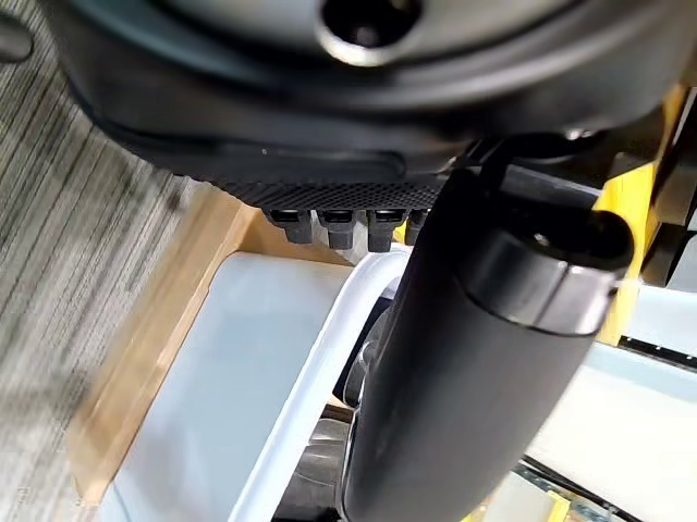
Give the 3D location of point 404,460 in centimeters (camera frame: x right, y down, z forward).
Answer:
(0.8, 3.7, 6.6)

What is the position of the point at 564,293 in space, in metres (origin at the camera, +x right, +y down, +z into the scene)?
(0.032, 0.003, 0.054)

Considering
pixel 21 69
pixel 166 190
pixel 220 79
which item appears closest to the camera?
pixel 220 79

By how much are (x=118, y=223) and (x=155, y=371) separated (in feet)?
0.823

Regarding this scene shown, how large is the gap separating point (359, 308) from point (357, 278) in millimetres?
30

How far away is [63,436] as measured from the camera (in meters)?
0.552

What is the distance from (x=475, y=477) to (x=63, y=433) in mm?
753

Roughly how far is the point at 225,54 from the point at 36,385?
0.702 metres

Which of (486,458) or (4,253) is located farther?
(4,253)

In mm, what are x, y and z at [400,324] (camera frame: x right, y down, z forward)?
(7, 10, 65)

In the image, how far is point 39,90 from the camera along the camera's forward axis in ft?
1.404

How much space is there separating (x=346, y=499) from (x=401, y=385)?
3.8 cm

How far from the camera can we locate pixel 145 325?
1.679 feet

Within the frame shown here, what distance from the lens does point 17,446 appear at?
0.507 m

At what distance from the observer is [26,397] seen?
50.1 centimetres

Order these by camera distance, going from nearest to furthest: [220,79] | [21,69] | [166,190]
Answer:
[220,79] < [21,69] < [166,190]

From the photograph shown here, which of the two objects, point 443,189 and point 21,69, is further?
point 21,69

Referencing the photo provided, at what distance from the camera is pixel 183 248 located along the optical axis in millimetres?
540

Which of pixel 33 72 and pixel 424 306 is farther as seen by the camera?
pixel 33 72

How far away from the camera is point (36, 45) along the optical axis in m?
0.413

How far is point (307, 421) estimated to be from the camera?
0.836 ft

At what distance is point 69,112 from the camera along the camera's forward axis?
1.494 ft
